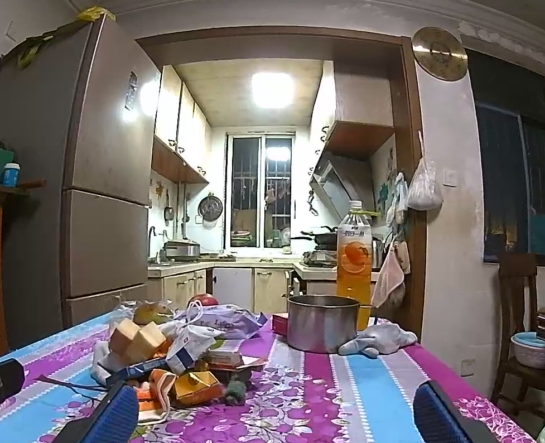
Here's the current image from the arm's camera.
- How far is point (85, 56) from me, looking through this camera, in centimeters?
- That's 100.5 centimeters.
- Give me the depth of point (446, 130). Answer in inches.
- Close to 63.7 inches.
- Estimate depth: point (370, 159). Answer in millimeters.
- It's 2582 millimeters away.
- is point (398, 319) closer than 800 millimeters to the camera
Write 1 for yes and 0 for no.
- 0
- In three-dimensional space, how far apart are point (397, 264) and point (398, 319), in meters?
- Around 0.310 meters, point to point.
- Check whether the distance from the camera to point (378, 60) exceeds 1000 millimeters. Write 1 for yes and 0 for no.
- 1
